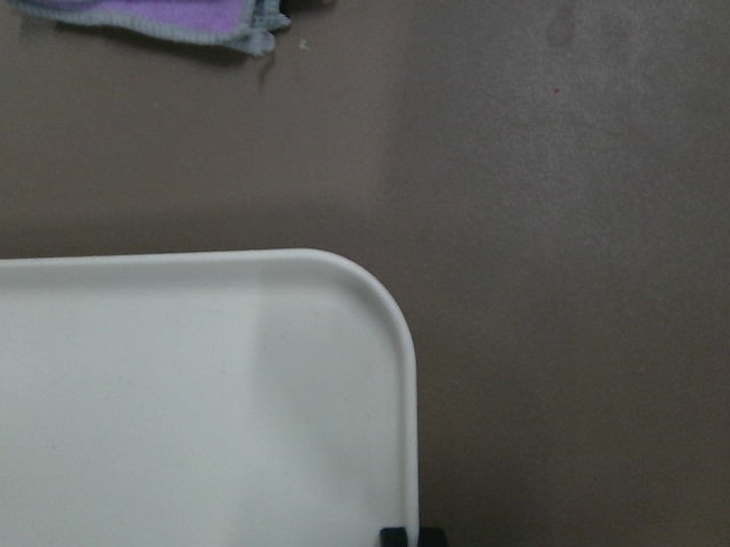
Q: i need the depth for the surface at 73,212
Give it in millimetres. No need to be exact. Answer in JSON.
A: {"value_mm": 218}
Q: Which is nearest the camera out of the surface at 686,367 and the surface at 143,125? Answer in JSON.
A: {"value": "surface at 686,367"}
Q: Quick one: depth of the surface at 463,460? Give it in millimetres. No need to be exact. Answer in JSON.
A: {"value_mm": 181}
